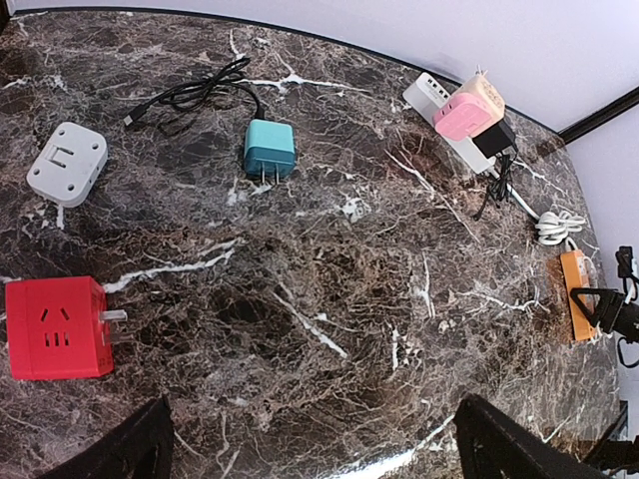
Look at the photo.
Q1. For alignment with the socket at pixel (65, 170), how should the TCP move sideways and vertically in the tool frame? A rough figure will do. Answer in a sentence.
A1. Before approaching the socket at pixel (65, 170), the arm must first move 0.20 metres left and 0.05 metres up.

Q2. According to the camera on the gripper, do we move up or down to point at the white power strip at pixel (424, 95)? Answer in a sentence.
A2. Per the wrist feed, pointing the jaws at the white power strip at pixel (424, 95) needs a move up.

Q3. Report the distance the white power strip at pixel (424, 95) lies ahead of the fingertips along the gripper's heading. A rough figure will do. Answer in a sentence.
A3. Projected onto the approach axis, the distance from the fingertips to the white power strip at pixel (424, 95) comes to 0.39 metres.

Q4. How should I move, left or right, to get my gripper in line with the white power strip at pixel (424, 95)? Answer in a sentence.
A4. With respect to the fingers, the white power strip at pixel (424, 95) is located on the right.

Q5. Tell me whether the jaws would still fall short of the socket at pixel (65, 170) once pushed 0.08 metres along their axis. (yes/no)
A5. yes

